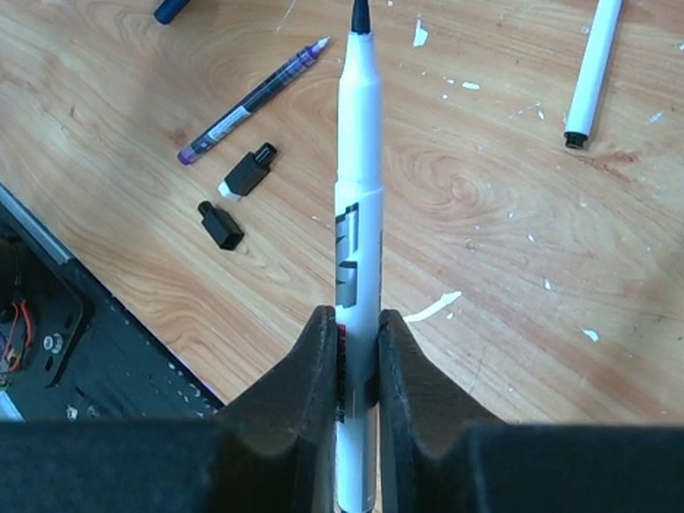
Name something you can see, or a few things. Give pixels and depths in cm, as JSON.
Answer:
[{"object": "white pen", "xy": [355, 178], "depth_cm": 11.0}, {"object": "purple pen", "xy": [252, 103], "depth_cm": 33.1}]

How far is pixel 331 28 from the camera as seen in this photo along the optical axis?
1.034 ft

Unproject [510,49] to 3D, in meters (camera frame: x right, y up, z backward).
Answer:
(0.078, 0.095, -0.256)

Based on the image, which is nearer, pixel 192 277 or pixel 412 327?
pixel 412 327

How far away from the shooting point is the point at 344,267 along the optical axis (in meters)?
0.119

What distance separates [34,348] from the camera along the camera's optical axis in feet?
1.378

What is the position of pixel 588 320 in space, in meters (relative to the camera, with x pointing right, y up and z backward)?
(0.099, -0.026, -0.225)

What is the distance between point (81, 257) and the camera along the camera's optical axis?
1.367 feet

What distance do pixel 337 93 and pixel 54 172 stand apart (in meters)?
0.264

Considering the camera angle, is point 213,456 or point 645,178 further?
point 645,178

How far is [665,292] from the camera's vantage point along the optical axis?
0.211m

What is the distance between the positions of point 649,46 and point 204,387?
0.286 metres

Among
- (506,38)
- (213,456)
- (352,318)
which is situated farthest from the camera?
(506,38)

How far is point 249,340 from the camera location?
0.321 metres

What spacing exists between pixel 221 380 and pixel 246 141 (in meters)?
0.140

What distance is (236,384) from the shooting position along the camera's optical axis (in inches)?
12.68

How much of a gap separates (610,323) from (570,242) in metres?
0.036

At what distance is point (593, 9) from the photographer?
238 mm
